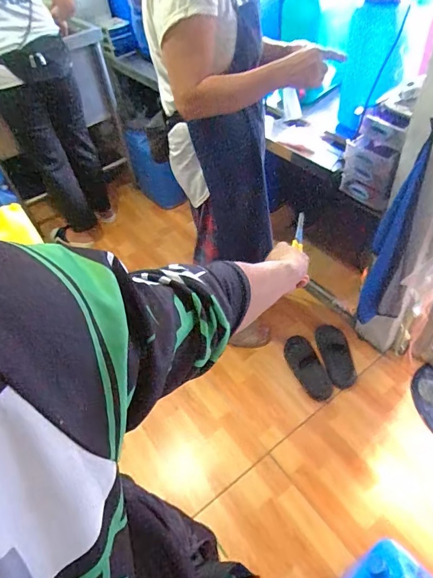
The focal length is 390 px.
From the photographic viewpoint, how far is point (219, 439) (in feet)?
4.396

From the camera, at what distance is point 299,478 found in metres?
1.236

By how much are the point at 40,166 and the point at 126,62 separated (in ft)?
2.184

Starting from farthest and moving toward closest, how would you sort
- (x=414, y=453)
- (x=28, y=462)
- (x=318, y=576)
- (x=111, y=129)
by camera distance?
(x=111, y=129), (x=414, y=453), (x=318, y=576), (x=28, y=462)

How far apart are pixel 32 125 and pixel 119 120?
563 millimetres

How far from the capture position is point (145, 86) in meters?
1.971

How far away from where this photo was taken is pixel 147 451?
52.30 inches

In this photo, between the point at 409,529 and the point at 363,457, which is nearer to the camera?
the point at 409,529

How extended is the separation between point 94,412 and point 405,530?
1.294 meters

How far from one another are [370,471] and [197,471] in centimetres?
55.3

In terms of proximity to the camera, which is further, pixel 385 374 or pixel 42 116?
pixel 42 116

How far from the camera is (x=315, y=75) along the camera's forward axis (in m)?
0.864

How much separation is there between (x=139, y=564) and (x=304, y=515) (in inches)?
39.13

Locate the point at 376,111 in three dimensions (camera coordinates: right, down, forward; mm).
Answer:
(431, -477, 1034)

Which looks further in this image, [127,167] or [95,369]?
[127,167]

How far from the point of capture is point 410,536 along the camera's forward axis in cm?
111.2

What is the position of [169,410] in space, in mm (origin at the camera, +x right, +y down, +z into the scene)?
(-168, 435, 1396)

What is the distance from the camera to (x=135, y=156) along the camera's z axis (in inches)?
82.15

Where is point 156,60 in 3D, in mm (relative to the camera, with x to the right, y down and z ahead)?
(-138, -520, 880)

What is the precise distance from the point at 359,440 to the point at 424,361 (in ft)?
1.289

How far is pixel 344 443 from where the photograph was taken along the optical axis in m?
1.299

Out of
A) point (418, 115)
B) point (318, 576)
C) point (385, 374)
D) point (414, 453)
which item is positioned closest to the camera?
point (418, 115)

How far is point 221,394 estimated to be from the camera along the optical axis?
55.77 inches
